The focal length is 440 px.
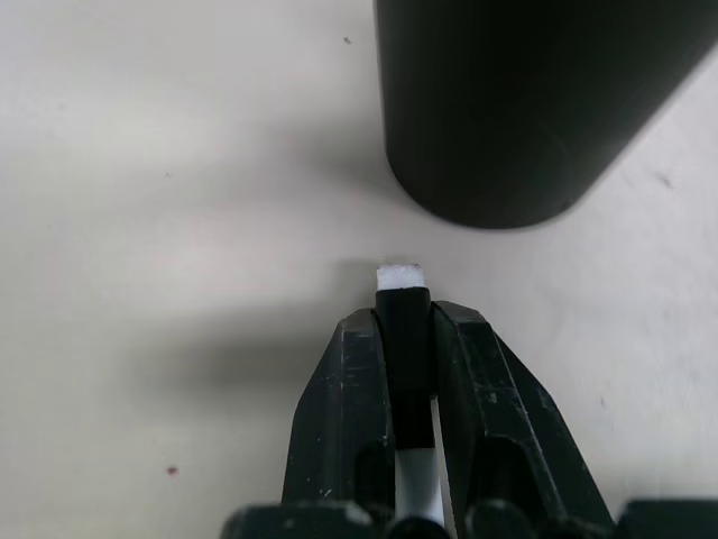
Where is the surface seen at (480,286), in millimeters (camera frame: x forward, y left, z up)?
(119, -33, -4)

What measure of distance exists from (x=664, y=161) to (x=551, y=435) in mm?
112

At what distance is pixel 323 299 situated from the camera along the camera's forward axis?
115mm

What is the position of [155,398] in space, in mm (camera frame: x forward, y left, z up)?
(106, 49, -31)

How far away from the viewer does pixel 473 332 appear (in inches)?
3.11

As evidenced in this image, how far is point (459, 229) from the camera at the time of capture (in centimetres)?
12.5

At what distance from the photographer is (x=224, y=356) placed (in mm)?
109

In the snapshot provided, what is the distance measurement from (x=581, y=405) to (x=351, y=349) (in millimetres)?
66

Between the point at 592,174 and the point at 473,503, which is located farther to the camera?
the point at 592,174

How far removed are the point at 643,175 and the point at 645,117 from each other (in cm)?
4.9

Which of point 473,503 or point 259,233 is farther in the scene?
point 259,233

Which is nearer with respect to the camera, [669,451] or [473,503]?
[473,503]

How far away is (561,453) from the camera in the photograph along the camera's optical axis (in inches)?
2.38

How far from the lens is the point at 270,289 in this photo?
11.6 cm

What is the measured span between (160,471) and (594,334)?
0.111m

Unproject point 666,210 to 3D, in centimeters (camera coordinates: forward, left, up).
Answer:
(12.7, -8.9, 1.8)

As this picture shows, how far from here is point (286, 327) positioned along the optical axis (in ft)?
0.367

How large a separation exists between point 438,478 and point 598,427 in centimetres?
4.4

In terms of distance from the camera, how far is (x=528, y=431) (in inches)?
2.43

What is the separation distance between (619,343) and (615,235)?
0.104 feet

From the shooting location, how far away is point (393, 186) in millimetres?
130
